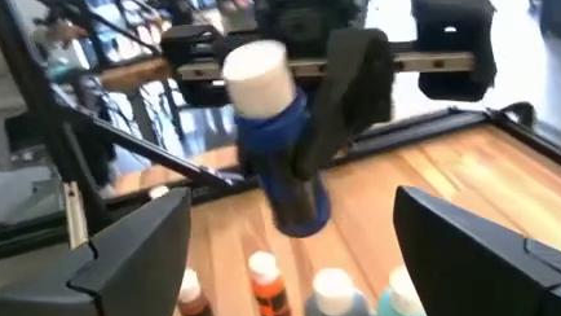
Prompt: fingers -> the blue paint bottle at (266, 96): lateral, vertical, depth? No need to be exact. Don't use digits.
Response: left: one centimetre; up: one centimetre; forward: six centimetres

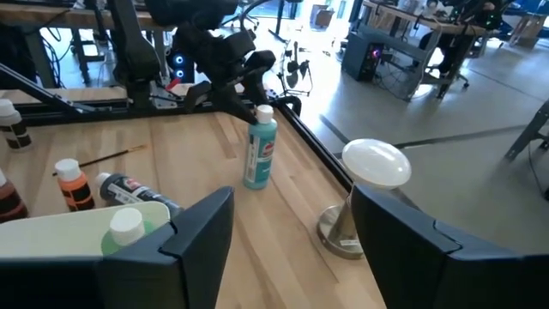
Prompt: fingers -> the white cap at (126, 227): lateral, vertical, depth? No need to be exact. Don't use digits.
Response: left: fourteen centimetres; down: nine centimetres; forward: eleven centimetres

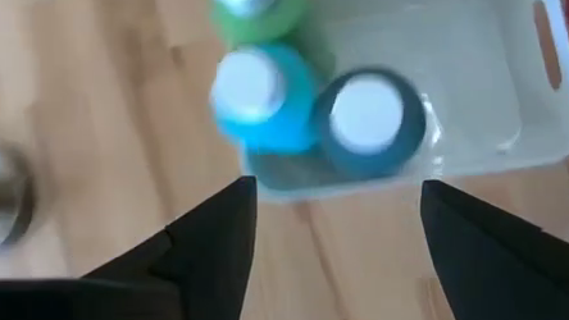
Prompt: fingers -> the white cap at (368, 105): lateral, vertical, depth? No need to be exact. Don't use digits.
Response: right: one centimetre; up: one centimetre; forward: five centimetres

